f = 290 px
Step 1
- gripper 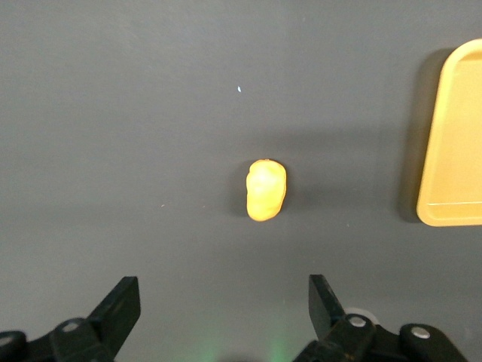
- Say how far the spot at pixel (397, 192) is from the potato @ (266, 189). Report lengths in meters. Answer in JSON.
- {"value_m": 0.220}
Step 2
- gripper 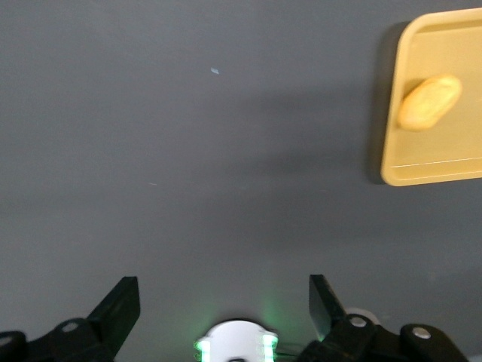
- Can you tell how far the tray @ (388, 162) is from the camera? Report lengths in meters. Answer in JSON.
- {"value_m": 0.484}
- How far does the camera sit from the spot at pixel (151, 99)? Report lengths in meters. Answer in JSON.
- {"value_m": 0.444}
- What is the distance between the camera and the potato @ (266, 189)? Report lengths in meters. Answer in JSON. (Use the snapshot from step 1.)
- {"value_m": 0.407}
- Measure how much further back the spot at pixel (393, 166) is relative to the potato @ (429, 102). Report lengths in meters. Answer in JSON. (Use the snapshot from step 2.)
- {"value_m": 0.099}
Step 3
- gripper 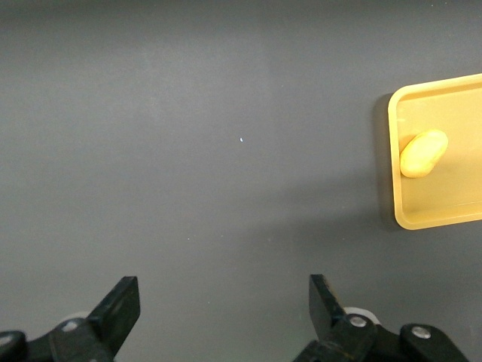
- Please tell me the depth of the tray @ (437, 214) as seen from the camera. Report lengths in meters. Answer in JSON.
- {"value_m": 0.553}
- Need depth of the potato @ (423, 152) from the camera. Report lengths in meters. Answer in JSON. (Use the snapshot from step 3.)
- {"value_m": 0.488}
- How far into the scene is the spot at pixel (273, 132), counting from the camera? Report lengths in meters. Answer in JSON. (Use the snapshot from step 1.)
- {"value_m": 0.429}
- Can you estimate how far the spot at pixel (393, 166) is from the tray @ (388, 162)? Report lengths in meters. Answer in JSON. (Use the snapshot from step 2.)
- {"value_m": 0.031}
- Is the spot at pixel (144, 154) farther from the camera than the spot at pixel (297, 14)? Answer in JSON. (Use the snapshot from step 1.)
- {"value": true}
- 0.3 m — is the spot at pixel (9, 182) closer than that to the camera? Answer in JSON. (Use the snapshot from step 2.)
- {"value": false}
